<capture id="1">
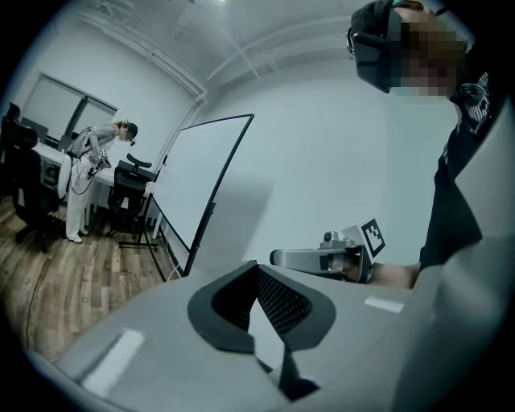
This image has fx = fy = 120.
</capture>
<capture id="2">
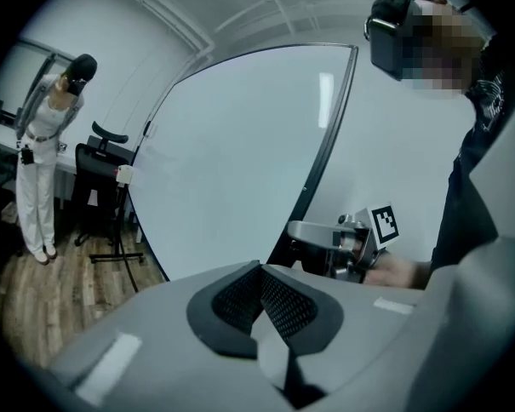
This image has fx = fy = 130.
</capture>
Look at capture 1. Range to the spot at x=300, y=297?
approx. 0.045 metres
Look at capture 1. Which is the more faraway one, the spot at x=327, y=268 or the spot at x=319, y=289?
the spot at x=327, y=268
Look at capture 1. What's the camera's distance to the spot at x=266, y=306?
approx. 0.068 metres
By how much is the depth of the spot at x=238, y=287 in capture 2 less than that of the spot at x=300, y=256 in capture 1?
0.091 metres
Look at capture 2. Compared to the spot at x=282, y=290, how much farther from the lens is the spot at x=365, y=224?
approx. 0.100 metres
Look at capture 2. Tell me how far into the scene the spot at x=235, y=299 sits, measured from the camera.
approx. 0.061 metres
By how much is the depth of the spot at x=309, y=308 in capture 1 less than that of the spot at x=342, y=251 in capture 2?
0.132 metres
